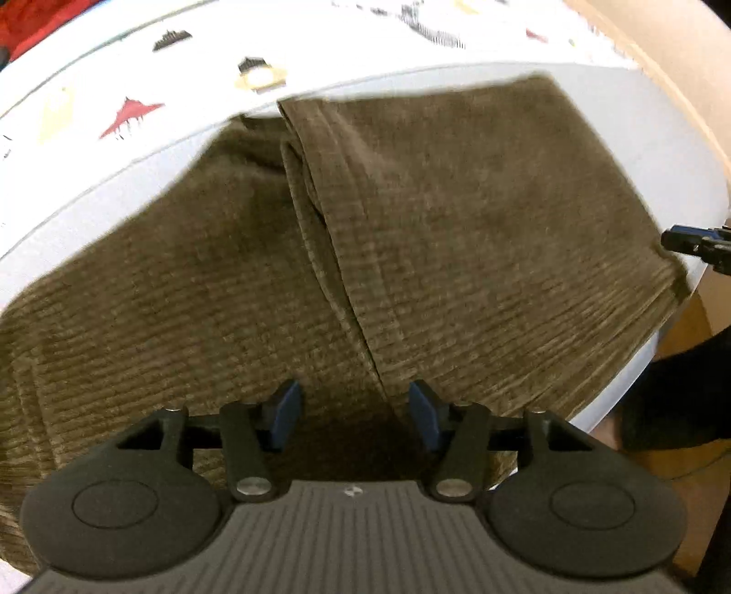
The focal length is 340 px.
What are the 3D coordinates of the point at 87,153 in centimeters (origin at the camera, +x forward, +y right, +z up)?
(21.4, -24.7, 13.8)

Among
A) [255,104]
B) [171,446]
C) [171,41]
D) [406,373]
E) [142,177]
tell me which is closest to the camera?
[171,446]

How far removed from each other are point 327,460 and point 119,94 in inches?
15.41

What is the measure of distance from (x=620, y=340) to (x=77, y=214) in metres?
0.412

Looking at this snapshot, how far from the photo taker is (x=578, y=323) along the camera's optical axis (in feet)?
0.584

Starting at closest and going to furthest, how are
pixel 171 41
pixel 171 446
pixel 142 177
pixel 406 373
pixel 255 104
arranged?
1. pixel 171 446
2. pixel 406 373
3. pixel 142 177
4. pixel 255 104
5. pixel 171 41

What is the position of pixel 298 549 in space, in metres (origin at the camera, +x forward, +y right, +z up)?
(0.044, -0.009, -0.040)

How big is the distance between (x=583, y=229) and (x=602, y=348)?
0.287 feet

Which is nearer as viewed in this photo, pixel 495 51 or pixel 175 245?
pixel 175 245

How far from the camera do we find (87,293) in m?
0.153

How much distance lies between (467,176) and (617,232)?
142mm

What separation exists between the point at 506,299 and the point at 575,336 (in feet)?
0.175

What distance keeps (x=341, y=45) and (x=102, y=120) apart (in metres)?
0.257

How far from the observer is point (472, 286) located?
0.178 meters

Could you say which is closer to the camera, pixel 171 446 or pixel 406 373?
pixel 171 446

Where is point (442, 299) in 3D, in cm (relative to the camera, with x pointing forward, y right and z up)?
(17.4, 4.5, 0.3)

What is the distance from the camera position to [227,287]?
0.556 ft

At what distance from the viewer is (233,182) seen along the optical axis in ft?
0.583

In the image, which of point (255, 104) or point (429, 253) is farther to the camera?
point (255, 104)

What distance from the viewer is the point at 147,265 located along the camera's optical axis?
0.535 ft

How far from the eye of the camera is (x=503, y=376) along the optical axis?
16.5 centimetres

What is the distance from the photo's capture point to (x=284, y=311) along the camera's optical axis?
0.561 ft

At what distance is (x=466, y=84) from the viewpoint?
273 mm
